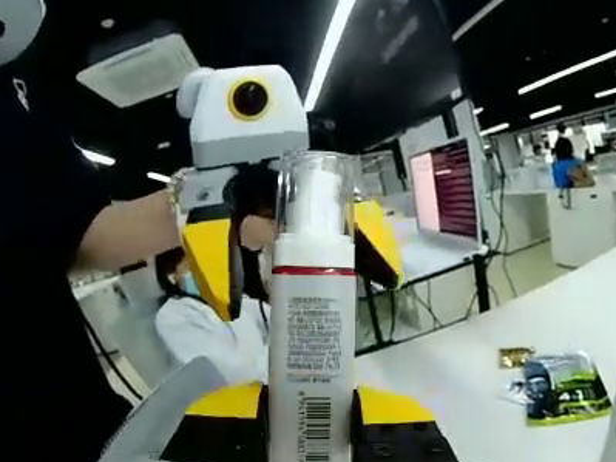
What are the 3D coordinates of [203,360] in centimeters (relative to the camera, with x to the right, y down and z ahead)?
(-12.3, 15.1, 34.5)

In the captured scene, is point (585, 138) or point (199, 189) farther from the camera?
point (585, 138)

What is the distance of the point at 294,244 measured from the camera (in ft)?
0.35

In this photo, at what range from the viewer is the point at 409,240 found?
90.0 cm

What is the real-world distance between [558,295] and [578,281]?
0.10 metres

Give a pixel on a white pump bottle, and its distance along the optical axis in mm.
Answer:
(312, 346), 99 mm

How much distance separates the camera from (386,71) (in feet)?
2.45

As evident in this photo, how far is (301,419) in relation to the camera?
0.09 meters

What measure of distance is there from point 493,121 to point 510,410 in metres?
5.68

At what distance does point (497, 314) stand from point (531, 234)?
3.49m

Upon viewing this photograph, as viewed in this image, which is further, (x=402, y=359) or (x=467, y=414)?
(x=402, y=359)

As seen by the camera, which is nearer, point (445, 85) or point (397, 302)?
point (445, 85)

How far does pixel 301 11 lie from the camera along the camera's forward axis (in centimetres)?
235.0

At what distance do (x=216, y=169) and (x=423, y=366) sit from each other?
47.2 centimetres

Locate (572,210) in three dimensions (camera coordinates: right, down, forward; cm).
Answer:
(228.7, -18.8, 213.9)

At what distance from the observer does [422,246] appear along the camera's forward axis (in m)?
0.81

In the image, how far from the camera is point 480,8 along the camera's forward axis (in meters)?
2.42

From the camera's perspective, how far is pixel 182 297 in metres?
0.91
